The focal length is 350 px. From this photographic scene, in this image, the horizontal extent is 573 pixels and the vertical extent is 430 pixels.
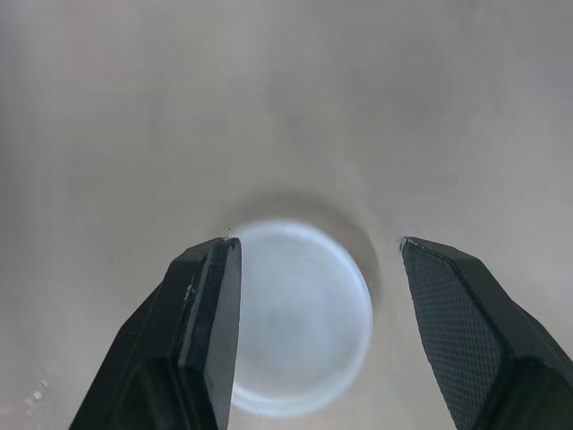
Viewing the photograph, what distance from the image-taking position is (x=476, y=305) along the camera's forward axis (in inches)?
2.57

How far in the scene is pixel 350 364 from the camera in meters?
0.112

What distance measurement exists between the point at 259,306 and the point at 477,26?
0.419 feet

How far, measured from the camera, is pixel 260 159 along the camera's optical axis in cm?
12.7

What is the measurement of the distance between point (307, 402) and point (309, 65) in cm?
11.6

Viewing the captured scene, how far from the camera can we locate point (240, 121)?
5.02 inches

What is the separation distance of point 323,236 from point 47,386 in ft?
0.367

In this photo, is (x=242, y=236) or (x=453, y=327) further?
(x=242, y=236)

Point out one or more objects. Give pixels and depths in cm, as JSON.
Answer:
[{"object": "lid", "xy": [301, 319], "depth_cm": 11.7}]

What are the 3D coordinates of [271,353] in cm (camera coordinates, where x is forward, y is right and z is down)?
(11.7, -0.5, 4.6)

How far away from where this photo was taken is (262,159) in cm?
12.7

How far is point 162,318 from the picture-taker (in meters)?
0.062

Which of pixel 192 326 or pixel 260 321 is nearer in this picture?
pixel 192 326

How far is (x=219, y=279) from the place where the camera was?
2.92 inches

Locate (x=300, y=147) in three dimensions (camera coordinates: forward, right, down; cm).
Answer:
(12.7, 0.5, -2.4)

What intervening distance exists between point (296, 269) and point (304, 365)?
1.25 inches

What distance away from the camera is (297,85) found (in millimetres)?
128
